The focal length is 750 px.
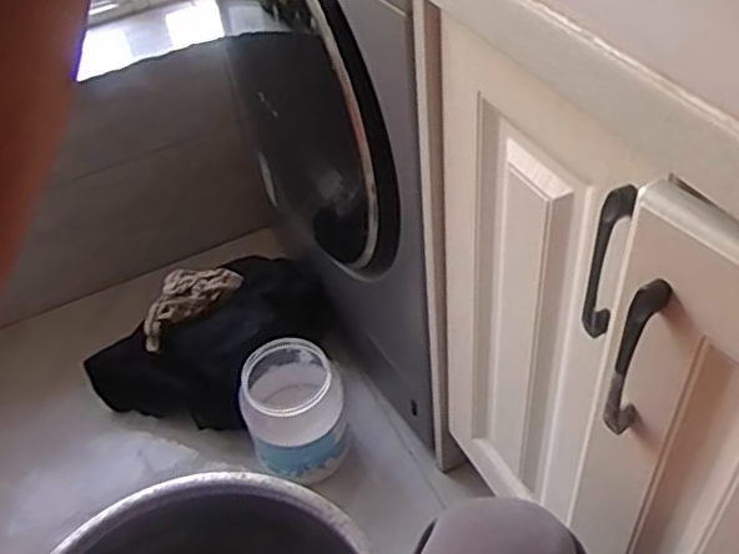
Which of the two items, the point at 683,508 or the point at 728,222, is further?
the point at 683,508

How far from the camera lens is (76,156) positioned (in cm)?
120.1

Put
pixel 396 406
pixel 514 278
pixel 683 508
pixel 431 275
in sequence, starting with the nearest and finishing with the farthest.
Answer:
pixel 683 508
pixel 514 278
pixel 431 275
pixel 396 406

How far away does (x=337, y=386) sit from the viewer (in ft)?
3.282

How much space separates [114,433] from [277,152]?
0.538 metres

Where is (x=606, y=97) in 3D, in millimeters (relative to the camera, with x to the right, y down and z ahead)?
(129, -98, 408)

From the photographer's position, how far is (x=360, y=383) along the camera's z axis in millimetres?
1131

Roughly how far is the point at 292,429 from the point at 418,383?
18.0cm

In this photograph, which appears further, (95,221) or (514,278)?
(95,221)

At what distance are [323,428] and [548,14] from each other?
692 mm

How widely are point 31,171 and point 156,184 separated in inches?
42.51

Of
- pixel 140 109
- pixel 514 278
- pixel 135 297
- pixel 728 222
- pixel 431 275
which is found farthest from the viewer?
pixel 135 297

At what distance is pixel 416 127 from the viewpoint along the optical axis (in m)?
0.694

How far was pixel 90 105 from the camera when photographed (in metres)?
1.148

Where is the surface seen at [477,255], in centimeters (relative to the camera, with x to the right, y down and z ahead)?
(10.2, -2.1, 70.5)

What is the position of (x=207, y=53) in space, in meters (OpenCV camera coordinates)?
(-0.254, -0.352, 1.172)

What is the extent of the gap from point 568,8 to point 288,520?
33.61 inches

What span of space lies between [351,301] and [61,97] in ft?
2.875

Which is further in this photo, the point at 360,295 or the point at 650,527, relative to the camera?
the point at 360,295

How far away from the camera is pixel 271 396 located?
3.520ft

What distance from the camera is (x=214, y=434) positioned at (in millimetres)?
1113

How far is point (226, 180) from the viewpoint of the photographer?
133.0 cm

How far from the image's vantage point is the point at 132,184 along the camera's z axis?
1.274 meters
